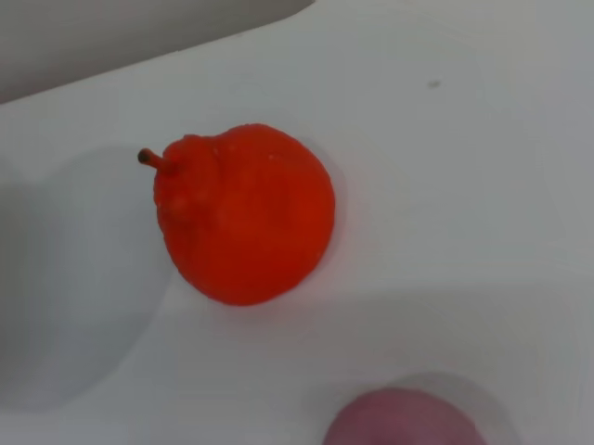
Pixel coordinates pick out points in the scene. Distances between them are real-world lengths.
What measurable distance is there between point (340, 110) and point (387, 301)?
118 mm

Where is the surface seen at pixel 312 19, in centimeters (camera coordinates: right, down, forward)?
(0.6, -13.0, 35.8)

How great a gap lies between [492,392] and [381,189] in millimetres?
119

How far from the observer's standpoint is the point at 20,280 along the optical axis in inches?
15.70

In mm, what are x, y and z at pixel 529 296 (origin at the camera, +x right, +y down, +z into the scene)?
(109, 35, 274)

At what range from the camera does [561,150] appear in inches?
11.17

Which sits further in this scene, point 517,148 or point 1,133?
point 1,133

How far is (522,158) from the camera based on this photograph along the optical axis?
0.290 metres

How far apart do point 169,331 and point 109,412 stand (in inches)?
2.39

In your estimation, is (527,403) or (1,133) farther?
(1,133)

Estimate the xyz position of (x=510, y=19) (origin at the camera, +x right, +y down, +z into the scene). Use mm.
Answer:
(112, -112, 309)

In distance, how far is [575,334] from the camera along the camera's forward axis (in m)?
0.262

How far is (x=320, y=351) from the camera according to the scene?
307 millimetres

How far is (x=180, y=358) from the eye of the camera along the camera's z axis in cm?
33.7

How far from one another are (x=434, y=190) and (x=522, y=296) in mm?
70

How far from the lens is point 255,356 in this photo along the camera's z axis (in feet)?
1.051

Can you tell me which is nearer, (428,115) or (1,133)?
(428,115)

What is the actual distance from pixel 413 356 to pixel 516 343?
0.050m

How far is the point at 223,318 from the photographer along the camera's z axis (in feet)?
1.095

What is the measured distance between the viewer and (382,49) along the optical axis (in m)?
0.335

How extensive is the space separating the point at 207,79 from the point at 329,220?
0.145m
